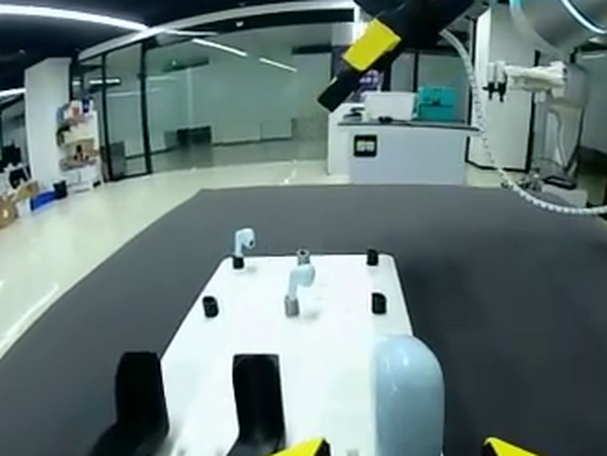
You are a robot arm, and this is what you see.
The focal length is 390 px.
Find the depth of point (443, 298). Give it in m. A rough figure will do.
0.3 m.

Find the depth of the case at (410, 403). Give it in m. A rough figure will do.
0.1 m.

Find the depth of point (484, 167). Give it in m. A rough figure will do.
4.0 m.

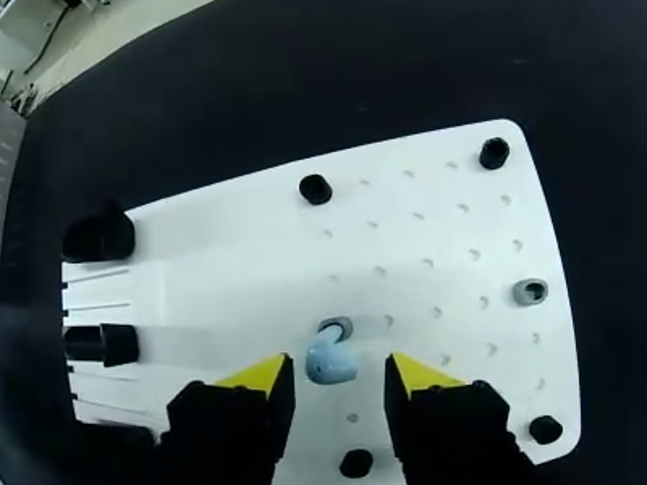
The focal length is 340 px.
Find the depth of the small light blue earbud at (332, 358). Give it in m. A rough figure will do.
0.1 m.

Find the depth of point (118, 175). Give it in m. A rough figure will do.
0.2 m.

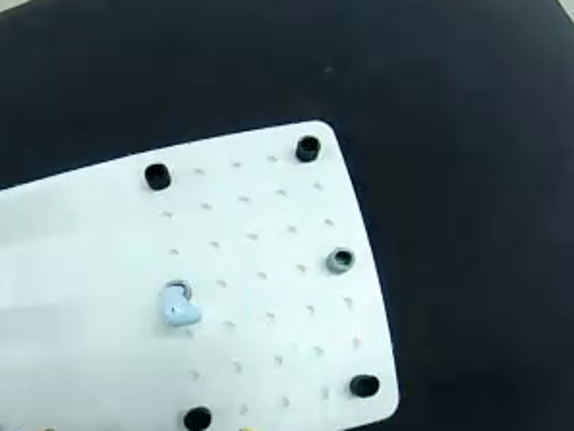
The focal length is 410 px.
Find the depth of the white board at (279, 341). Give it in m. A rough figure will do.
0.2 m.

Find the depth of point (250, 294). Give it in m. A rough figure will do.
0.2 m.

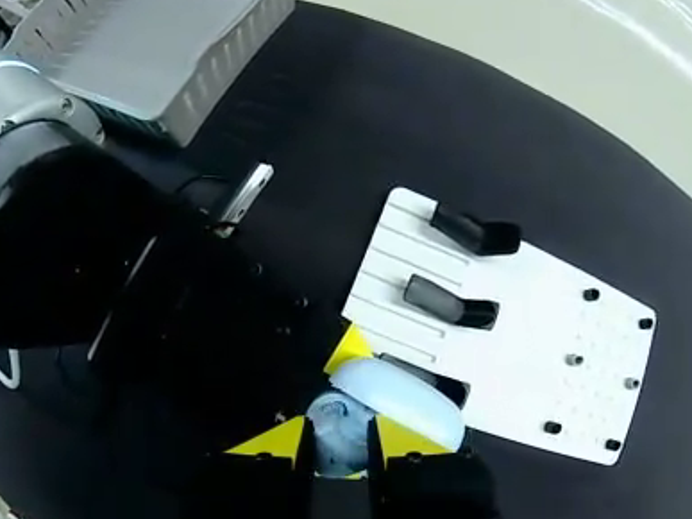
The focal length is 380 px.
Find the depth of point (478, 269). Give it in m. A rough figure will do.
0.3 m.

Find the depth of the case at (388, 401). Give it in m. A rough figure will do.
0.1 m.

